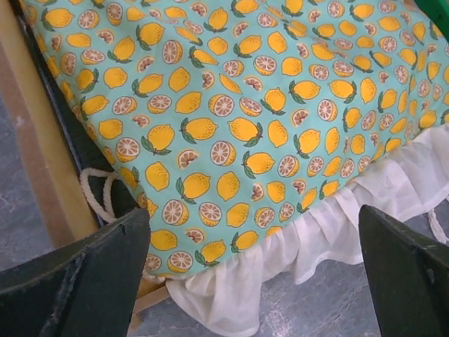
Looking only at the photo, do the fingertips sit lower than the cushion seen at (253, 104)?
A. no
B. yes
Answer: B
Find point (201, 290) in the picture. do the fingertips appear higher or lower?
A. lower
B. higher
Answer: B
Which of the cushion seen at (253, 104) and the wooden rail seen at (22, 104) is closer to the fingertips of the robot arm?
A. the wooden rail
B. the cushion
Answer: A
